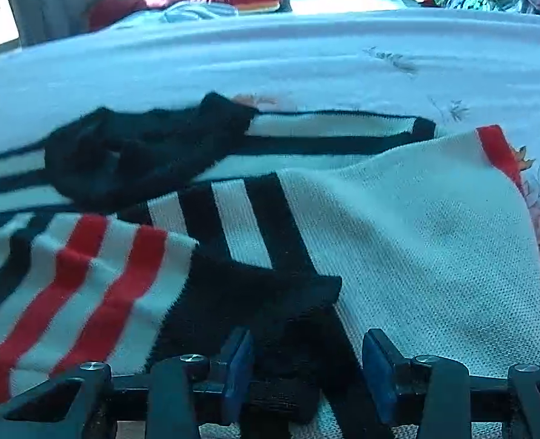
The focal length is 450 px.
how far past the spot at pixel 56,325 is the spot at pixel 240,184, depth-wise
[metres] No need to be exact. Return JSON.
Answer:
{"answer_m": 0.06}
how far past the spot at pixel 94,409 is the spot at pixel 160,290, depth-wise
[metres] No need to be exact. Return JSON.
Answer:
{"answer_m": 0.14}
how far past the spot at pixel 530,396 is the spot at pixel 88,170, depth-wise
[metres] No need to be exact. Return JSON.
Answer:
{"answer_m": 0.23}
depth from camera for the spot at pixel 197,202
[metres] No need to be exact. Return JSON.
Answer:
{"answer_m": 0.25}
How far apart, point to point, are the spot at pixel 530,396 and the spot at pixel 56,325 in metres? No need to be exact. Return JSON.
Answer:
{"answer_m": 0.20}
